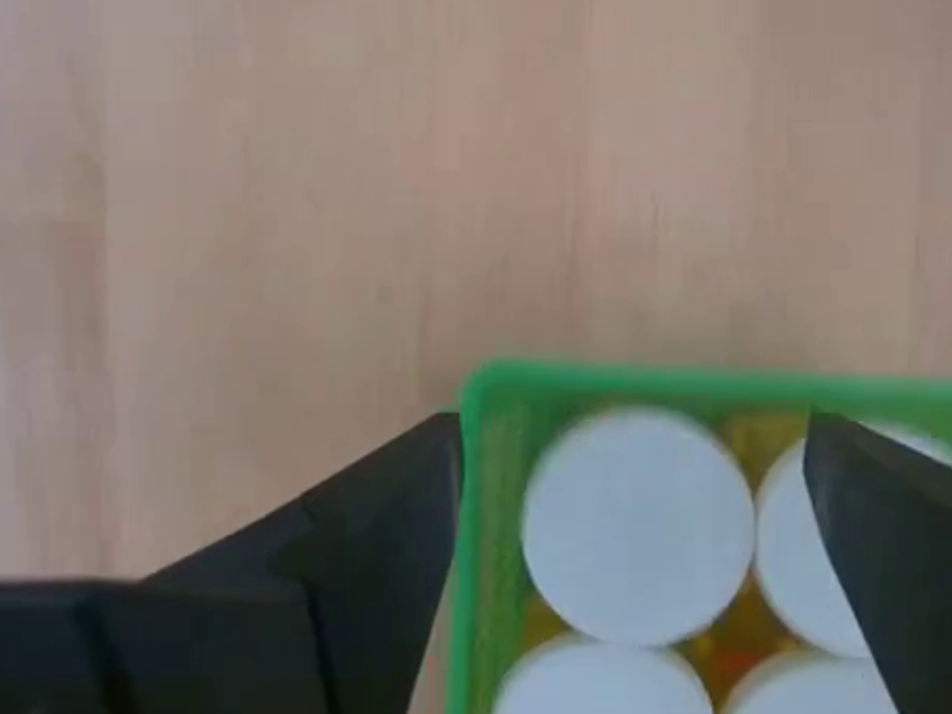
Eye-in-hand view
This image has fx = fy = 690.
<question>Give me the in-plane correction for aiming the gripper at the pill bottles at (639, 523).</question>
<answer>Right by 0.4cm and down by 2.0cm.</answer>
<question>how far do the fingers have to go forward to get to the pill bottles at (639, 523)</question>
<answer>1.2cm.</answer>
